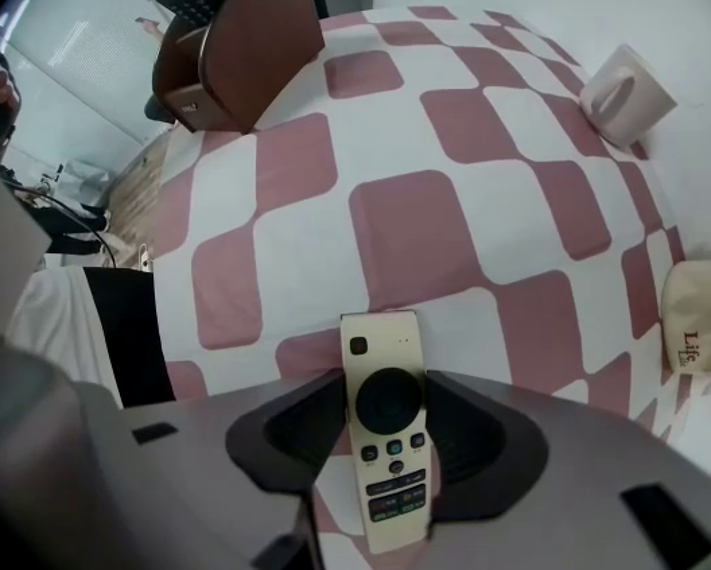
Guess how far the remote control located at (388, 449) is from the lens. 9.5 cm
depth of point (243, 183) 15.1 cm
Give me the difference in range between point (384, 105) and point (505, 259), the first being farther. 2.4 cm
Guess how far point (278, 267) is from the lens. 13.8 cm
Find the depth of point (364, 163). 13.3 cm
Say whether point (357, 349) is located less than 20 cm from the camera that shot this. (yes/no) yes
